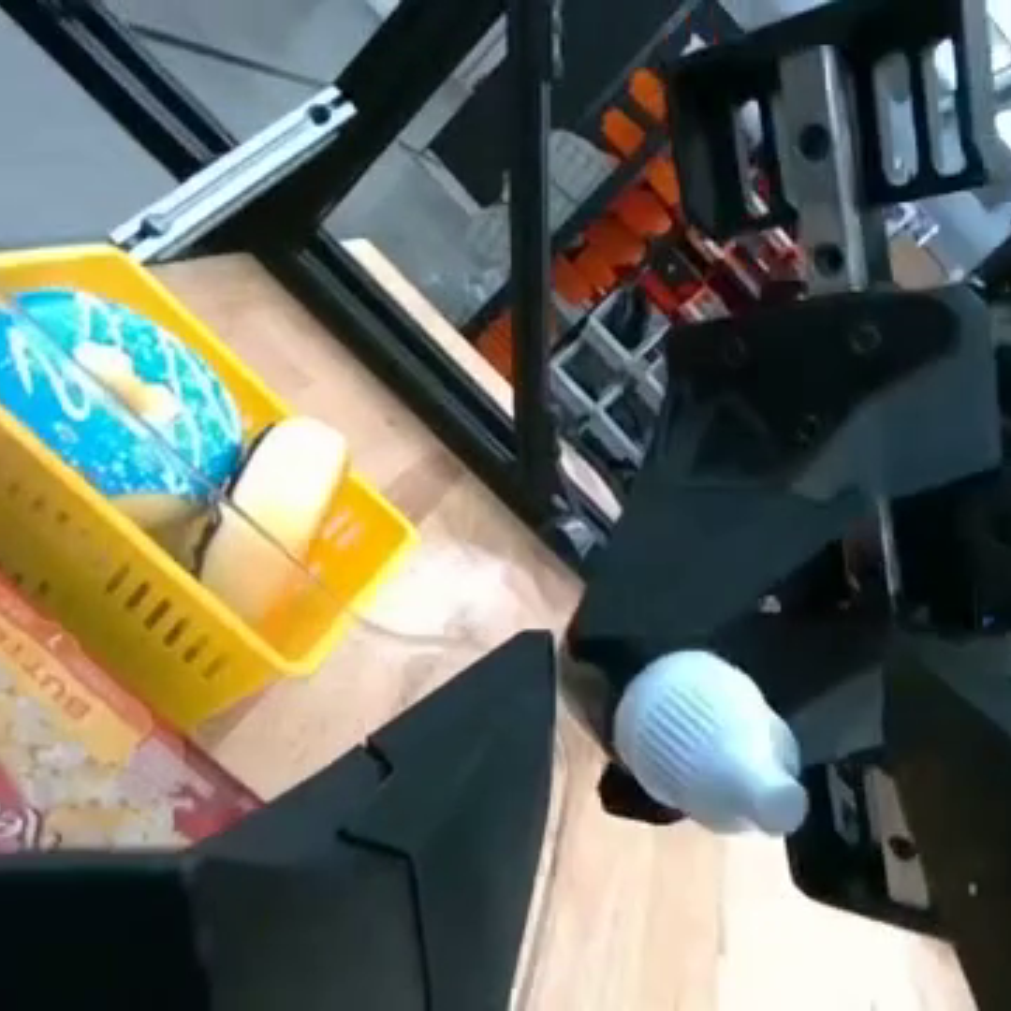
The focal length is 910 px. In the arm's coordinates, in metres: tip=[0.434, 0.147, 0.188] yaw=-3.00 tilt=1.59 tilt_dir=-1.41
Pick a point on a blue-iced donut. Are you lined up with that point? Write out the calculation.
Blue-iced donut: at (158, 476)
Going straight down, the gripper lands at: (711, 666)
Gap right in the picture: about -0.088 m
Gap up in the picture: about 0.145 m
Picture right, in the arm's axes = (cos(yaw), sin(yaw)) = (cos(-3.00), sin(-3.00)) = (-0.990, -0.141)
Picture up, in the arm's axes = (-sin(yaw), cos(yaw)) = (0.141, -0.990)
Move = gap right * picture right + gap up * picture up = -0.088 * (-0.990, -0.141) + 0.145 * (0.141, -0.990) = (0.108, -0.131) m
Goal = tip + move = (0.434, 0.147) + (0.108, -0.131) = (0.542, 0.016) m
Distance to move = sqrt(0.108^2 + (-0.131)^2) = 0.170 m
Lined up (within 0.02 m)? 0.170 >= 0.02, so no
